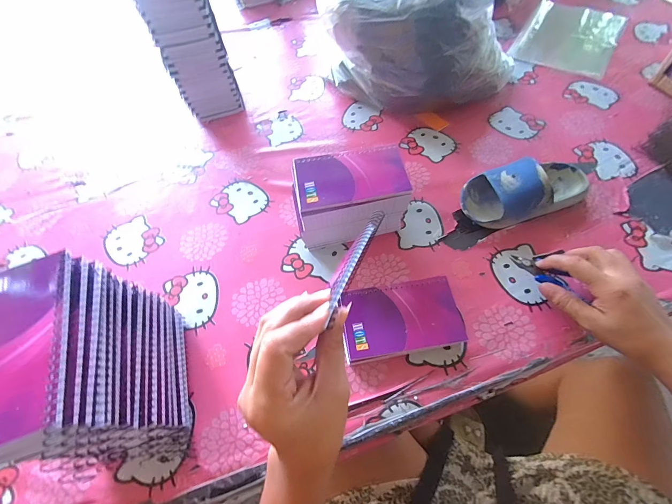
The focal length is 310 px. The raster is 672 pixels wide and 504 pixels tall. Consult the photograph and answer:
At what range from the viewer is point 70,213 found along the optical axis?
49.3cm

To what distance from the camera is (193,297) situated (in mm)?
407

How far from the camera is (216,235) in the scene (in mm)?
455

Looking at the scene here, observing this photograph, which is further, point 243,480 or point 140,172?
point 140,172

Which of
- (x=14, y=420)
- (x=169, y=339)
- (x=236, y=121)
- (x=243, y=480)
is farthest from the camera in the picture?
(x=236, y=121)

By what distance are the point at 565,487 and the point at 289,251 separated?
1.526ft

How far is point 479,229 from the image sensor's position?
1.403 ft

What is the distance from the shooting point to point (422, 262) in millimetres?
414

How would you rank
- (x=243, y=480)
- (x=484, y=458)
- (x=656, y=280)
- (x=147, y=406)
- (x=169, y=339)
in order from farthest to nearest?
(x=484, y=458)
(x=656, y=280)
(x=169, y=339)
(x=243, y=480)
(x=147, y=406)

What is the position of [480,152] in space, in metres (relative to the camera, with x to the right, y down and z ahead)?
(0.231, -0.160, 0.504)

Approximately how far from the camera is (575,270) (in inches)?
12.78

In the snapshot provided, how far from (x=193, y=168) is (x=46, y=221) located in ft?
0.764

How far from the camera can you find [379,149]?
397 millimetres

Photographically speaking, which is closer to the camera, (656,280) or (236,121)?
(656,280)

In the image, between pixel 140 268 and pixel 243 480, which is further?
pixel 140 268

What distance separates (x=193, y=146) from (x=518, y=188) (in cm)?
51.9

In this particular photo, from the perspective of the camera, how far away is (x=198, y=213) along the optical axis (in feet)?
1.567

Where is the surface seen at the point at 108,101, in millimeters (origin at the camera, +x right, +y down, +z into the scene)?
(-479, -317, 661)

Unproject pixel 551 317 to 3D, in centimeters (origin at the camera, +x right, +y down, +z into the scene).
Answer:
(25.1, 7.5, 36.5)

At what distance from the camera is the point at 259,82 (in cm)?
63.9

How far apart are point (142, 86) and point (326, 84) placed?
0.412m

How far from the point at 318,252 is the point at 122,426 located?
0.890 feet

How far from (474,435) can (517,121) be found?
935mm
